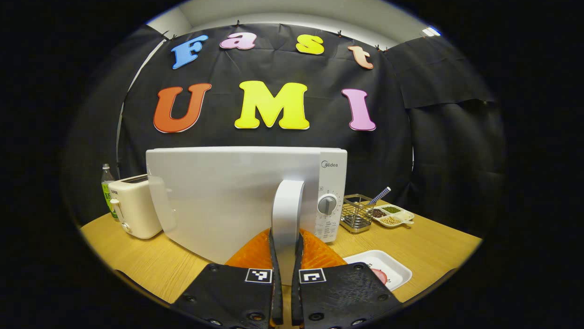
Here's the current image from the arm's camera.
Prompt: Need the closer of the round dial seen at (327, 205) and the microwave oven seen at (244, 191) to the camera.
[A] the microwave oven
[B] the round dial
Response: A

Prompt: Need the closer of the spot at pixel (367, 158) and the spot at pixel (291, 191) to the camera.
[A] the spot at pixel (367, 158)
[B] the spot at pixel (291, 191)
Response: B

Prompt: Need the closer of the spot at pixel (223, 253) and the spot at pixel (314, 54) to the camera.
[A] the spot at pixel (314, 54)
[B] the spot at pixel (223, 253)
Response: B

